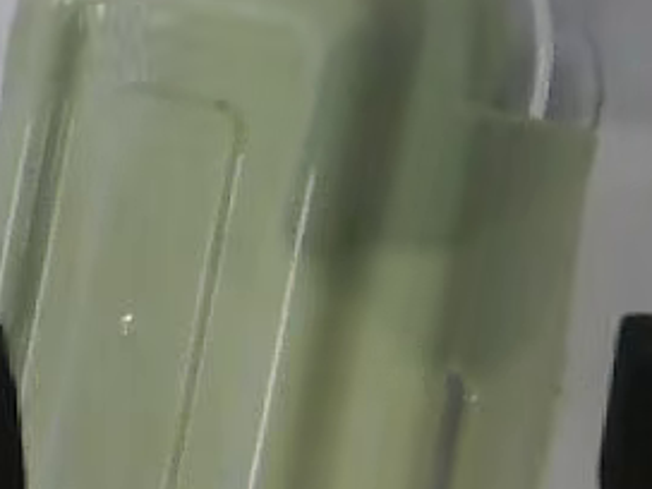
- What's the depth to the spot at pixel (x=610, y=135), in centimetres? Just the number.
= 19.3
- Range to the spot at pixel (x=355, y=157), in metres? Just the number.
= 0.153
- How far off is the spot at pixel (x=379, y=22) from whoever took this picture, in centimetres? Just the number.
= 15.3
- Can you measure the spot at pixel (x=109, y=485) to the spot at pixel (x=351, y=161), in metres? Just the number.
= 0.065
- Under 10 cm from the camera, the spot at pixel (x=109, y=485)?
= No
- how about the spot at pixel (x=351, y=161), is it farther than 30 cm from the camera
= No
